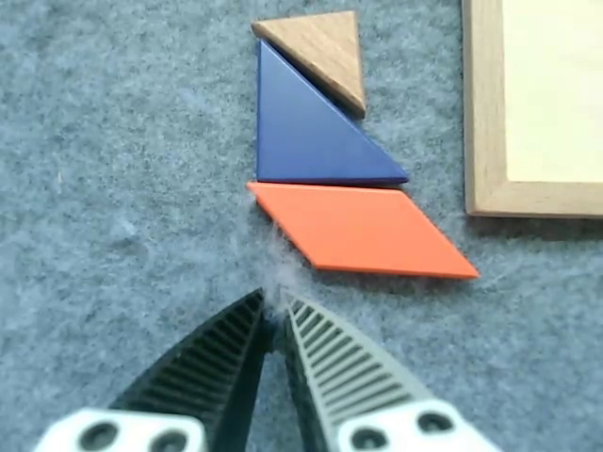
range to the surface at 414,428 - 0.072 m
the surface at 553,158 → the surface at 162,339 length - 0.133 m
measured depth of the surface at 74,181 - 0.142 m
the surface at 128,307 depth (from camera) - 0.136 m
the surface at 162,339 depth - 0.134 m
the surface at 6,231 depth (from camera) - 0.141 m
